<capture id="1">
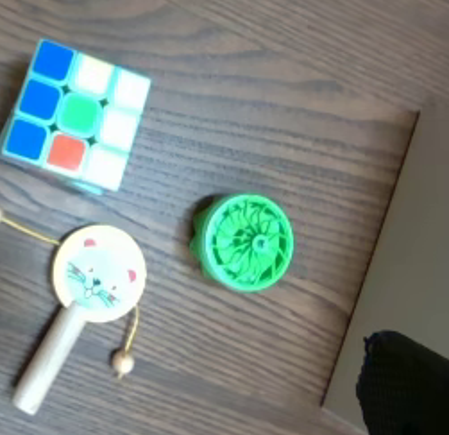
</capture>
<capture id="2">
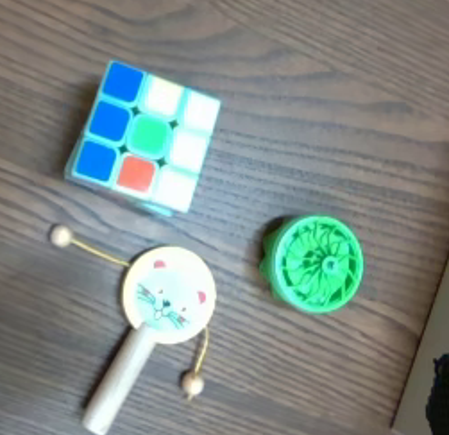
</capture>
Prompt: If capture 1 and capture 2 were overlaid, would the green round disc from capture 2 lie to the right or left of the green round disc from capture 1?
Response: right

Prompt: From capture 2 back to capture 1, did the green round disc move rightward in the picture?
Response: no

